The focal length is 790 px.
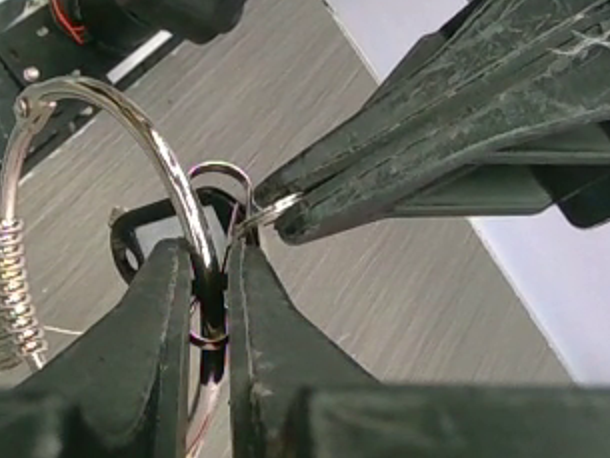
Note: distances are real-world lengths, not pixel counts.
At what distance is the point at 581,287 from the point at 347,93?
1.258ft

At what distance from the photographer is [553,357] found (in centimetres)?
97.2

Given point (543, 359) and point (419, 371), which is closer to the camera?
point (419, 371)

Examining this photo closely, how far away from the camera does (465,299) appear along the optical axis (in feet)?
2.87

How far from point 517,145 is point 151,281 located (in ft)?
0.26

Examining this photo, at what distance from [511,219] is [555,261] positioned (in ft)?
0.23

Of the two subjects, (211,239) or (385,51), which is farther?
(385,51)

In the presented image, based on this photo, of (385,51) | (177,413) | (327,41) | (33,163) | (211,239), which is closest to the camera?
(177,413)

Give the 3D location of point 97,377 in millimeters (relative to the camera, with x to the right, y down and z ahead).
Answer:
(-22, 16, 83)

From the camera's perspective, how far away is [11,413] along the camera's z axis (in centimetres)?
3.7

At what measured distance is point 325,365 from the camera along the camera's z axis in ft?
0.29

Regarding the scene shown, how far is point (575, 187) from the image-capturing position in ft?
0.61

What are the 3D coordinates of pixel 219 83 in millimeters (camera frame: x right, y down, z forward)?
(-76, -129, 684)

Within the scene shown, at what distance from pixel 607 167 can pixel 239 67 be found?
21.85 inches

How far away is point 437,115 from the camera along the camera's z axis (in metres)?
0.14

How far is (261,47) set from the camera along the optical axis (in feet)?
2.39

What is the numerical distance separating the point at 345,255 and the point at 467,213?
0.57m

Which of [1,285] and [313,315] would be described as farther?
[313,315]

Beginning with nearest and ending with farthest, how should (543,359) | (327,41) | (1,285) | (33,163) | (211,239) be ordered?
(211,239), (1,285), (33,163), (327,41), (543,359)

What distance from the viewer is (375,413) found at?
0.04 metres

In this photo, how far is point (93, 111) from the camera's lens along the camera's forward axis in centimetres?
59.1

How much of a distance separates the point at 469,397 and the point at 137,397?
0.05 metres

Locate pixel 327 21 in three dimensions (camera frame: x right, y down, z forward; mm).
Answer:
(22, -214, 802)
